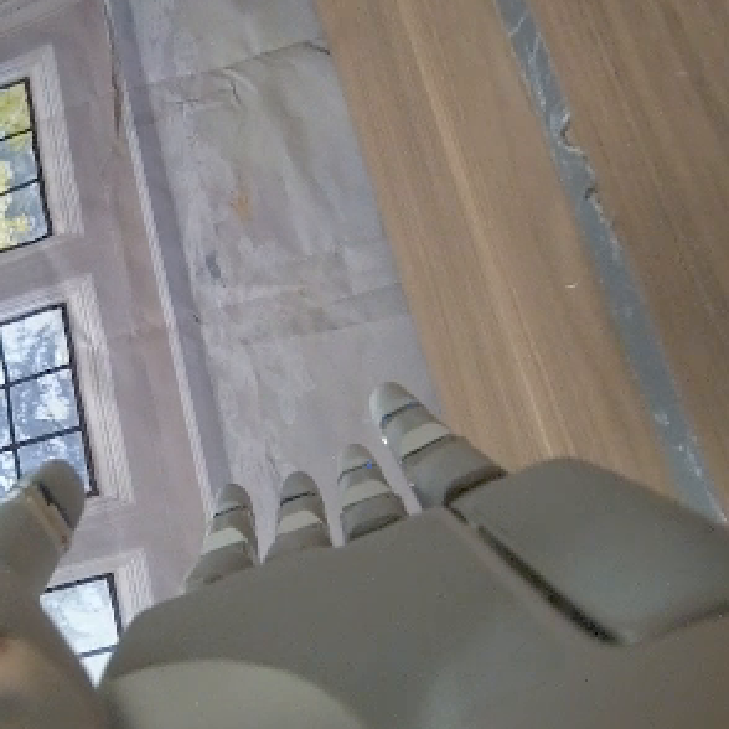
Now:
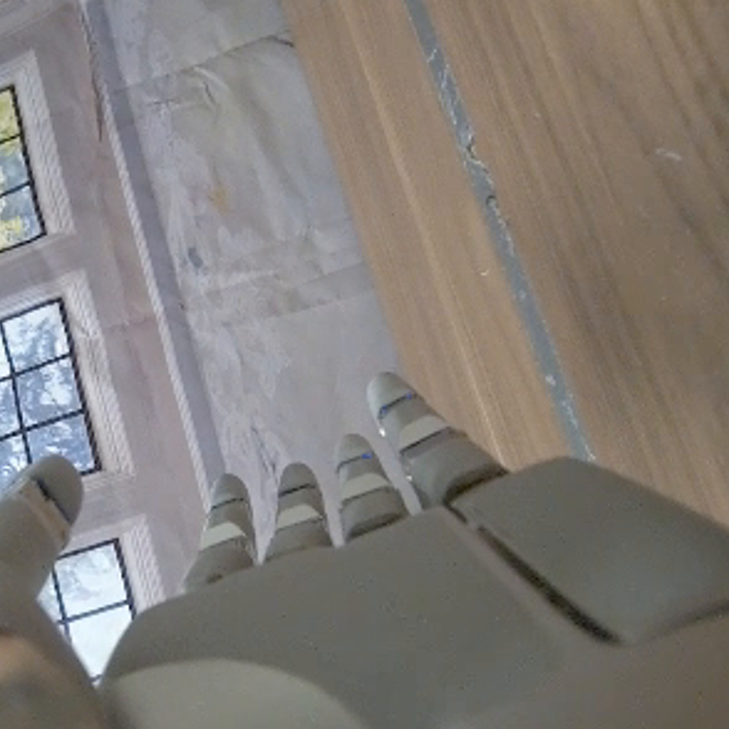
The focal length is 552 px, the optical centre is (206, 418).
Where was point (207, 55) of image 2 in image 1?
[236, 57]
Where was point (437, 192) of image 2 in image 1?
[507, 192]
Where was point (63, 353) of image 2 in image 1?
[62, 363]
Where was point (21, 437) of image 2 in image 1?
[12, 453]
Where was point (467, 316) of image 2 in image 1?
[536, 339]
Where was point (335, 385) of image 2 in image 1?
[363, 415]
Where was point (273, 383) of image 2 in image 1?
[294, 408]
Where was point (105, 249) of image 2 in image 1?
[115, 253]
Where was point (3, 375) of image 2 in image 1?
out of view
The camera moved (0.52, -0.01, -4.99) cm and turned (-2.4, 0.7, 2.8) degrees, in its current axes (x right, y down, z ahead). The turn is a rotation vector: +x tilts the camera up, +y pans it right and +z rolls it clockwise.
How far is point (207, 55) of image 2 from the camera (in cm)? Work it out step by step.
Match in image 1: (236, 57)
Lens distortion: small, but non-square pixels can throw off triangulation
Estimated depth ≈ 56.4 cm
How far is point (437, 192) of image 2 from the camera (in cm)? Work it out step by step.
Match in image 1: (507, 192)
Lens distortion: small, but non-square pixels can throw off triangulation
Estimated depth ≈ 31.3 cm
